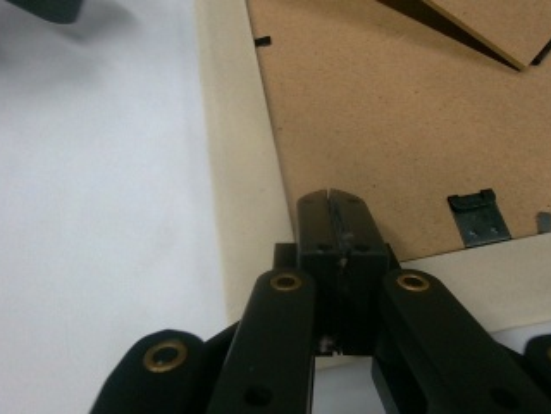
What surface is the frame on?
It is lying on a plain white surface.
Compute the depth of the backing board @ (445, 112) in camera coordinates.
roughly 14.9 cm
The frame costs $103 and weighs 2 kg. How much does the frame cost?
The frame costs $103.
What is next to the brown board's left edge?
A cream-coloured frame border
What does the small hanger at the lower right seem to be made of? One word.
Metal
